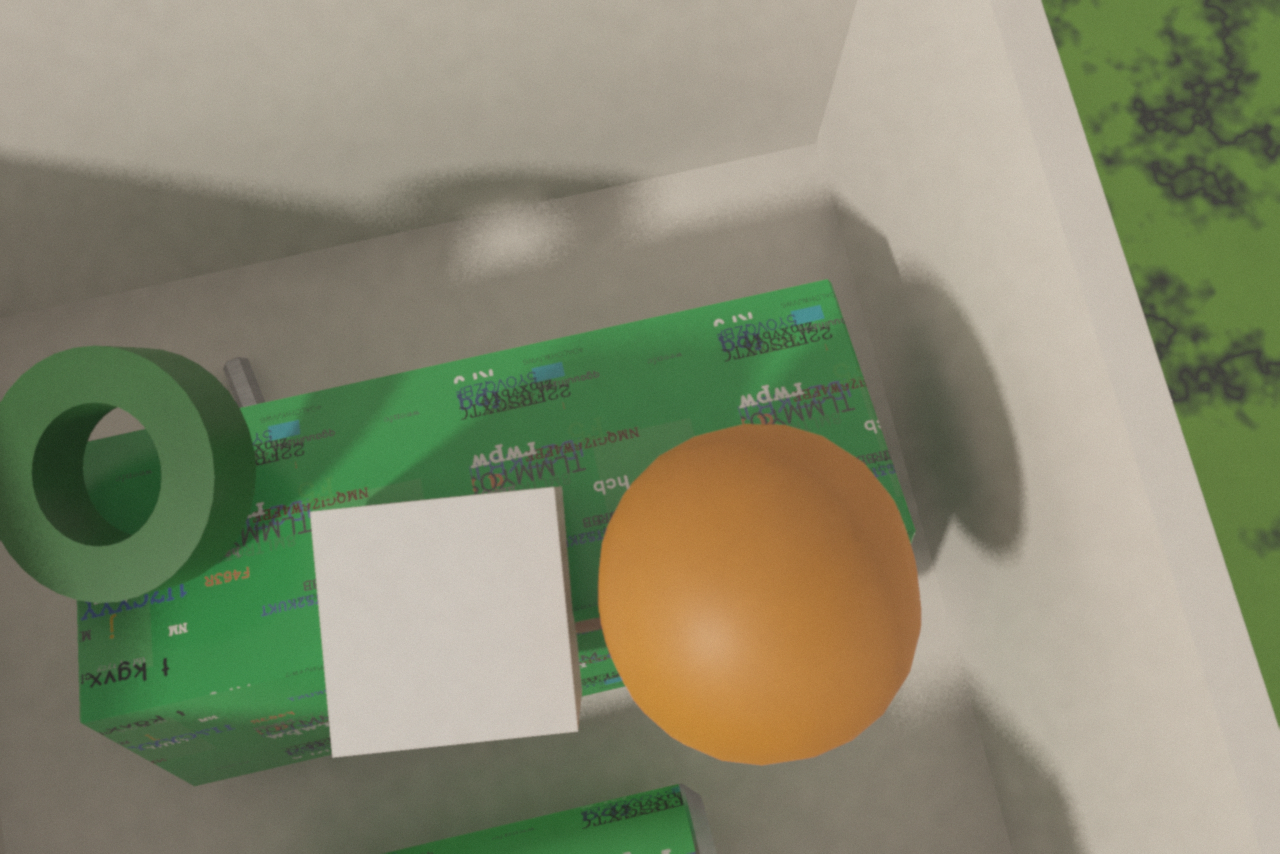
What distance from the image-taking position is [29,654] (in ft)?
1.28

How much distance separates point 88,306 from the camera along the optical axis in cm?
41.5

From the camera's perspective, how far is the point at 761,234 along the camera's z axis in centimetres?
41.9

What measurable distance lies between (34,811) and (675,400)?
22.4 centimetres

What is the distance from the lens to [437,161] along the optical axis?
37.7cm

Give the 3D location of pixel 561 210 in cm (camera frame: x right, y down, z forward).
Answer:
(-2.5, -6.9, 42.1)

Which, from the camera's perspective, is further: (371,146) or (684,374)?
(371,146)

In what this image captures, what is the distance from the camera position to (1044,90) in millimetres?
248

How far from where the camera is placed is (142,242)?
38.5 cm

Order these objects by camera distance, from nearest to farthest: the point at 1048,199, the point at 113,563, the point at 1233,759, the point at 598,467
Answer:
the point at 1233,759
the point at 1048,199
the point at 113,563
the point at 598,467

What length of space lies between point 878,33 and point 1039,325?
104 millimetres

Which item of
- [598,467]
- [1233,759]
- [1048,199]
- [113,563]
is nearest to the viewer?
[1233,759]

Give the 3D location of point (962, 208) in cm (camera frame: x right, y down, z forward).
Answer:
(7.2, -4.9, 29.5)

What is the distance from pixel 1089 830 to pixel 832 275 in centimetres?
18.5

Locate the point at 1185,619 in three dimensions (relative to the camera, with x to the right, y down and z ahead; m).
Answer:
(0.093, 0.033, 0.226)

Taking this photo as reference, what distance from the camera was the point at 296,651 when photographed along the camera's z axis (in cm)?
30.4

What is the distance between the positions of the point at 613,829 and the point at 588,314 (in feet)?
0.52

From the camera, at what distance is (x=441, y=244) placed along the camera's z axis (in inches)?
16.48

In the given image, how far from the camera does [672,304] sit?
1.358ft

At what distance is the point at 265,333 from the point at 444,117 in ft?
0.34

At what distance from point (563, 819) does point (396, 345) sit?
0.16 metres
